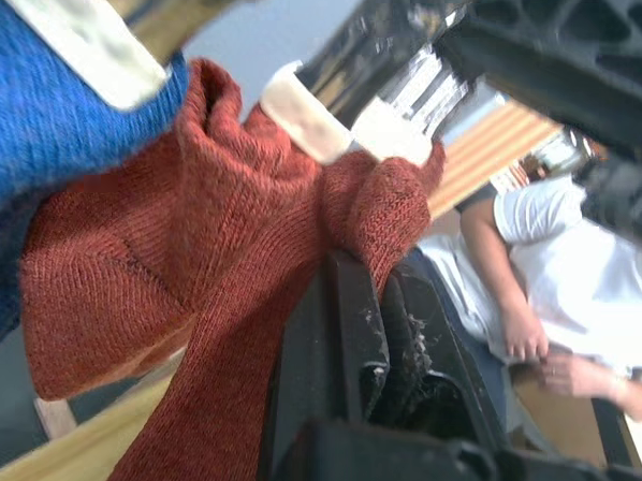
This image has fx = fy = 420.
Say how much deeper the surface at (185, 306) sits than the surface at (350, 237).
=> 29 mm
the camera and the surface at (250, 275) more than 220 mm apart? Return a boolean.
=> False
What's the camera's distance to the surface at (518, 311)?
=> 832 mm
Looking at this photo, is the surface at (250, 289) or the surface at (397, 306) farther from where the picture was taken?
=> The surface at (250, 289)
Give me the range from the camera to the surface at (311, 195).
=> 99 mm
Straight-line distance, the surface at (518, 311) to the surface at (250, 275)?
=> 850 mm
